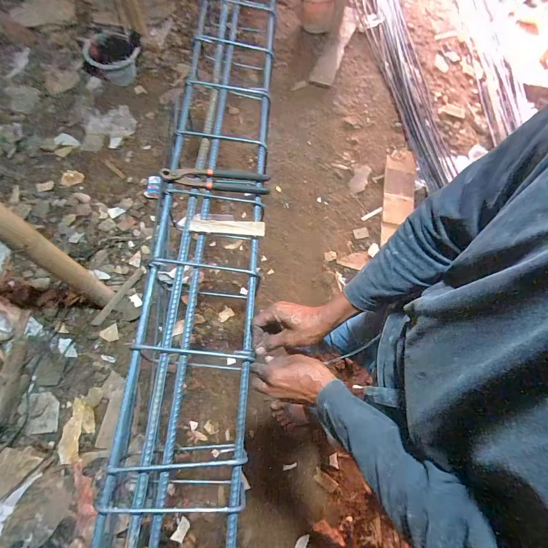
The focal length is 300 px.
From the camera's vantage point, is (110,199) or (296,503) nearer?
(296,503)

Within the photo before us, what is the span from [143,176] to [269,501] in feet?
5.031

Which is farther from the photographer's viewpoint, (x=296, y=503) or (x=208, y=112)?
(x=208, y=112)

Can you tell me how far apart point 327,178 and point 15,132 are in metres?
1.587

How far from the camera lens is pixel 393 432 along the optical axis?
380 mm

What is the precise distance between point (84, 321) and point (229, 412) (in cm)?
71.5

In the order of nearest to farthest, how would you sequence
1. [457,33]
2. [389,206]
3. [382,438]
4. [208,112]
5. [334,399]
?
[382,438] < [334,399] < [389,206] < [208,112] < [457,33]

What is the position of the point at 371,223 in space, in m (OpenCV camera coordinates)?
(0.463, -0.240, 1.437)

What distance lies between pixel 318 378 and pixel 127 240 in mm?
1213

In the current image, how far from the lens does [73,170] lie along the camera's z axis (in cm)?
148.8

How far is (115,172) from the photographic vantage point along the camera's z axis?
4.900 feet

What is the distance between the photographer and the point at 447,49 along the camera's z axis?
1.847 meters

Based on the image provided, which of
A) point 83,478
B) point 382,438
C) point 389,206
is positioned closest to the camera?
point 382,438

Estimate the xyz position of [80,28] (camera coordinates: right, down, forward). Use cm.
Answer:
(-115.1, -146.0, 180.2)

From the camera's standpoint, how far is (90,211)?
1.426 meters

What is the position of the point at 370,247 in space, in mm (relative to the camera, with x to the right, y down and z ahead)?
(449, -121, 1409)

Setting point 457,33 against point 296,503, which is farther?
point 457,33

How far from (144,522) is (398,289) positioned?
1.225 meters

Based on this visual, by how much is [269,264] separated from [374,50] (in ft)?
4.890

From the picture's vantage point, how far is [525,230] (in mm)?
234

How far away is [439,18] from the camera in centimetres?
194.5

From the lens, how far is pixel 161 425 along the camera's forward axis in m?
1.183

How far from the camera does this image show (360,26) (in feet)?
5.976
